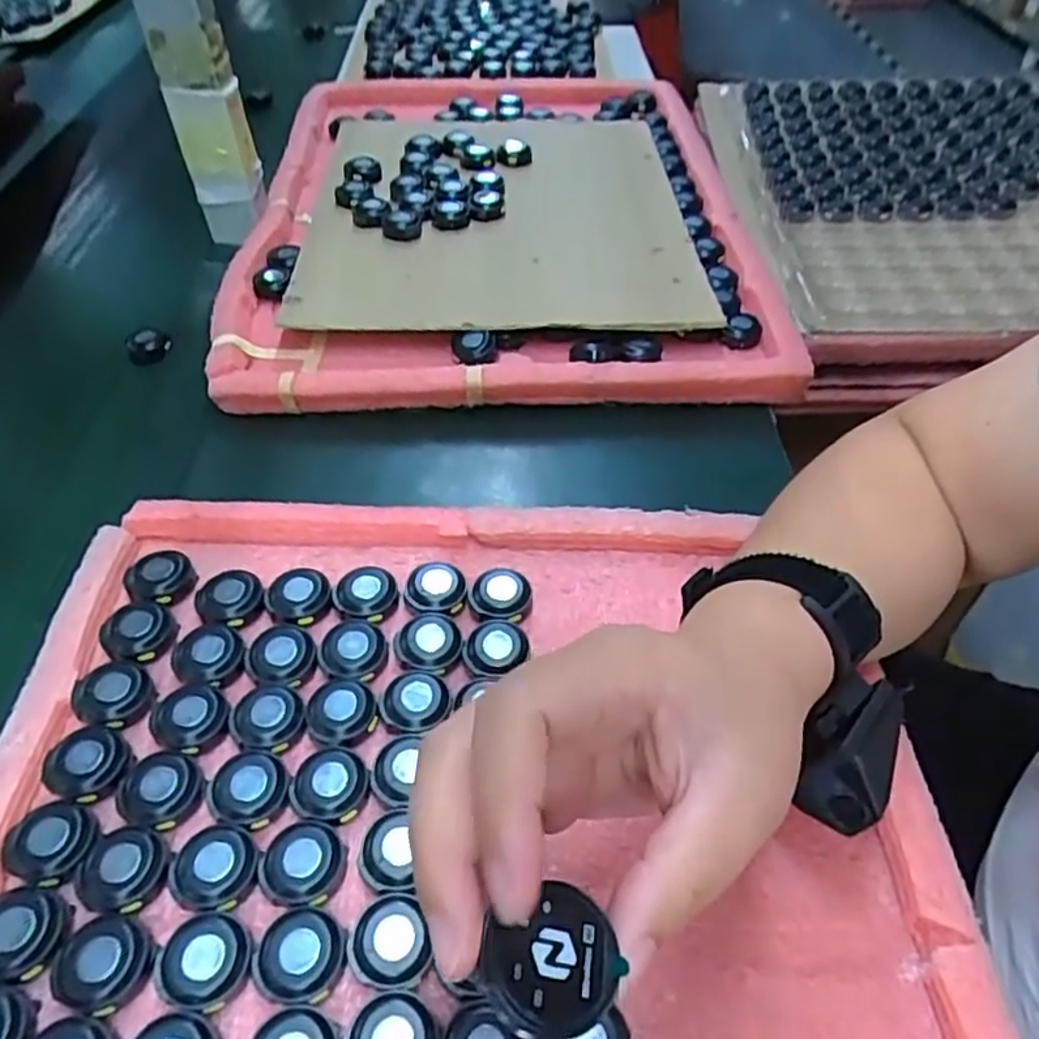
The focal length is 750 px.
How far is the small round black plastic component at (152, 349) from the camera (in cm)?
53.1
